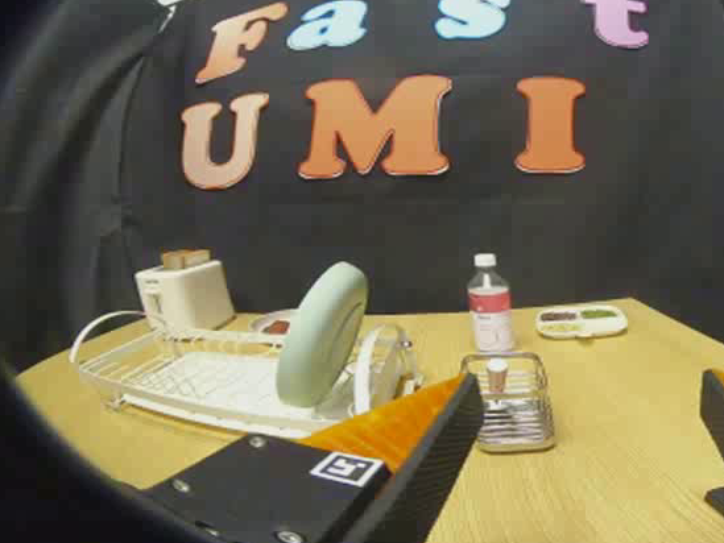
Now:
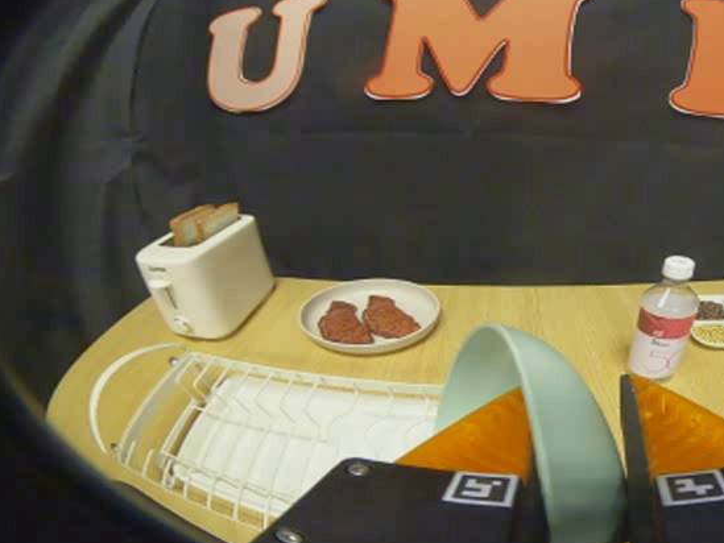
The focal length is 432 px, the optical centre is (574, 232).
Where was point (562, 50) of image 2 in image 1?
[432, 134]
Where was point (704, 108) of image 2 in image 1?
[546, 167]
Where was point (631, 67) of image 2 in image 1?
[488, 140]
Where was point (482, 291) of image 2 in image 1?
[388, 318]
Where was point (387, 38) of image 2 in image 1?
[311, 132]
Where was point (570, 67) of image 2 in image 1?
[438, 147]
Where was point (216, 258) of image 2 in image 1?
[195, 280]
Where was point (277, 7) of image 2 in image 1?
[233, 104]
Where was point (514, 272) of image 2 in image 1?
[416, 307]
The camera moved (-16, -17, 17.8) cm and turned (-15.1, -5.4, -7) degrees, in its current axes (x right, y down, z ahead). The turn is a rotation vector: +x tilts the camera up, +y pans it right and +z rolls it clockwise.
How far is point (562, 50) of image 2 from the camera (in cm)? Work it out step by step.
In image 1: (432, 134)
Lens distortion: too large to triangulate
Depth by eye ~ 61.8 cm
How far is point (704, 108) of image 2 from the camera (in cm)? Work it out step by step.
In image 1: (546, 167)
Lens distortion: too large to triangulate
Depth by eye ~ 67.7 cm
